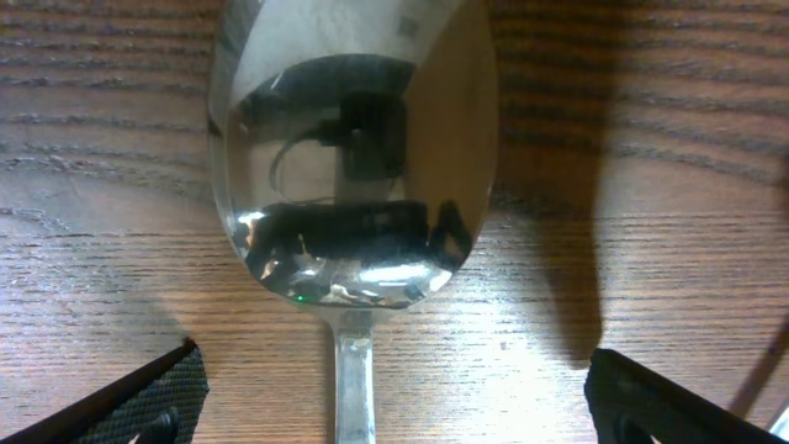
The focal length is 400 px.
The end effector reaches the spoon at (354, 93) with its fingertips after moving 5 mm to the left, 64 mm up and 10 mm back.
